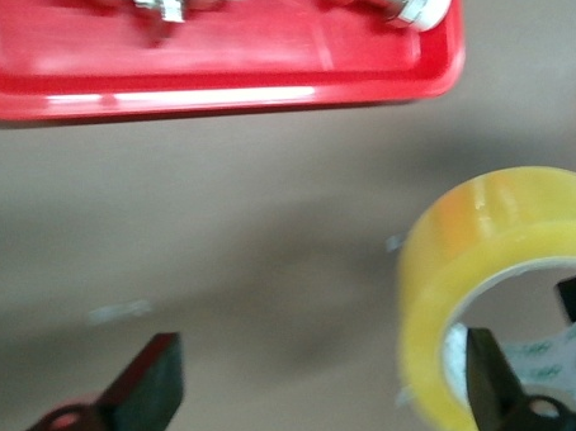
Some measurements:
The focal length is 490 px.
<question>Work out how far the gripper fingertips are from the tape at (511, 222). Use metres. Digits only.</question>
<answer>0.085</answer>
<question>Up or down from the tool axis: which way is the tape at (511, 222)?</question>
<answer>up</answer>
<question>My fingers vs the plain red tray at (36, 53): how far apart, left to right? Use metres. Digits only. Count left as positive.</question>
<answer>0.169</answer>
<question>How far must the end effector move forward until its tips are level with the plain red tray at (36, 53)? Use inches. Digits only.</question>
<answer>4.6</answer>
